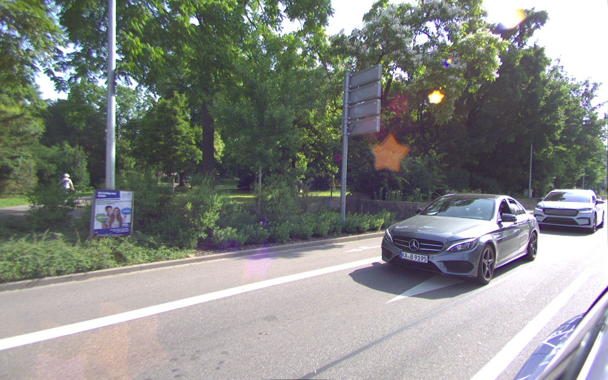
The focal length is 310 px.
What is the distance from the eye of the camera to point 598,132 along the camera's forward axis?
1166 inches

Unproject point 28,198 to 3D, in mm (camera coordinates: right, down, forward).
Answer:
(-6456, 282, 7461)

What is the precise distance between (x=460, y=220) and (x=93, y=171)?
37.5 m

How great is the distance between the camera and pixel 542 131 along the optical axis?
22.0 metres

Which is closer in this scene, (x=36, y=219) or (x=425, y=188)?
(x=36, y=219)

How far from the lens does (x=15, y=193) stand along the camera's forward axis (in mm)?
19550

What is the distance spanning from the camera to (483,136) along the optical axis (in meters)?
20.2

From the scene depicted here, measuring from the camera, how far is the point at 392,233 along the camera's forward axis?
6098mm

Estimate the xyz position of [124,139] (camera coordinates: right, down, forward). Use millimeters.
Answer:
(-30177, -7714, 54008)

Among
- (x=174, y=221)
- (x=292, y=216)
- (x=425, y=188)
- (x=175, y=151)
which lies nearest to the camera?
(x=174, y=221)

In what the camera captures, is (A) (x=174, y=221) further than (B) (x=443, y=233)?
Yes

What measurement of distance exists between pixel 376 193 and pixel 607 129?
113 feet

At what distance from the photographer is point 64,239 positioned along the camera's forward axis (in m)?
6.13

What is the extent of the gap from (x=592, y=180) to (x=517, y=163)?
3611 cm

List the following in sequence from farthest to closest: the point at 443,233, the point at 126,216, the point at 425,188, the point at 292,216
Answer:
1. the point at 425,188
2. the point at 292,216
3. the point at 126,216
4. the point at 443,233

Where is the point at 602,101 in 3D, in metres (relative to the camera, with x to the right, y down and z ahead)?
(35.04, -9.49, 36.43)

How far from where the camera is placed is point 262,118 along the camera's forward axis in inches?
384

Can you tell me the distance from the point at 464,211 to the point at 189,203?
6.18m

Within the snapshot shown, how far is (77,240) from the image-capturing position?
20.1 ft

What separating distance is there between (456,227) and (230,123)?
25.0ft

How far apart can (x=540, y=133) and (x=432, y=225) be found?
72.6ft

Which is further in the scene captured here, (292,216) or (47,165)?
(47,165)

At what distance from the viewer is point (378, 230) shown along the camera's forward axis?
10.5m
